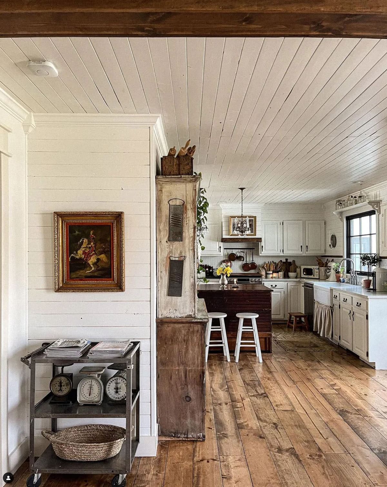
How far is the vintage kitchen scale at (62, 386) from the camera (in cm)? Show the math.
Edges: (62, 365), (60, 404)
Actual span ~ 27.8 cm
Apparent span = sqrt((62 - 60)**2 + (404 - 365)**2) = 39 px
Focal length ~ 380 px
Depth = focal length * actual span / apparent span = 380 * 27.8 / 39 = 270.9 cm
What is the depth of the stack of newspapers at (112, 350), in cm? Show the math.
Edges: (89, 349), (130, 348)
Actual span ~ 26.9 cm
Apparent span = sqrt((130 - 89)**2 + (349 - 348)**2) = 41 px
Depth = focal length * actual span / apparent span = 380 * 26.9 / 41 = 249.3 cm
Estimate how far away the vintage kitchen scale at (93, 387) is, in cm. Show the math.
Edges: (91, 366), (91, 404)
Actual span ~ 27.1 cm
Apparent span = 404 - 366 = 38 px
Depth = focal length * actual span / apparent span = 380 * 27.1 / 38 = 271.0 cm
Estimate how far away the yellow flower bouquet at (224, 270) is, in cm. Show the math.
Edges: (216, 270), (232, 270)
Actual span ~ 27.2 cm
Apparent span = 232 - 216 = 16 px
Depth = focal length * actual span / apparent span = 380 * 27.2 / 16 = 646.0 cm
